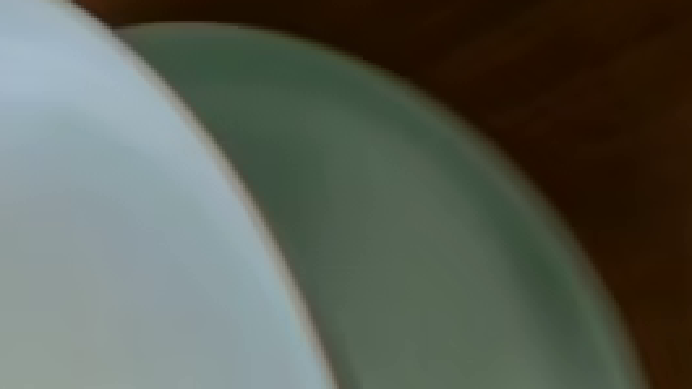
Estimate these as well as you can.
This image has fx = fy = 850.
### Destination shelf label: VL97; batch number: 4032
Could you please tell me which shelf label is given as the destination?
The destination shelf label is VL97.

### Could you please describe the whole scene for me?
This is a blurry close-up of two round, plate-like dishes on a dark brown surface. A pale bluish-white one on the left partly overlaps a green one behind it. Neither appears to have anything on it in the visible part.

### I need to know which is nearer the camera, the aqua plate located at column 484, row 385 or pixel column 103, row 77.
Pixel column 103, row 77

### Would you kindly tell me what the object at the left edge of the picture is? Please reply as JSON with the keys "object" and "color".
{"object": "plate-like round dish", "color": "pale bluish white"}

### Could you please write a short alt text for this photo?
Blurry close-up of a pale dish overlapping a green dish on a dark brown surface.

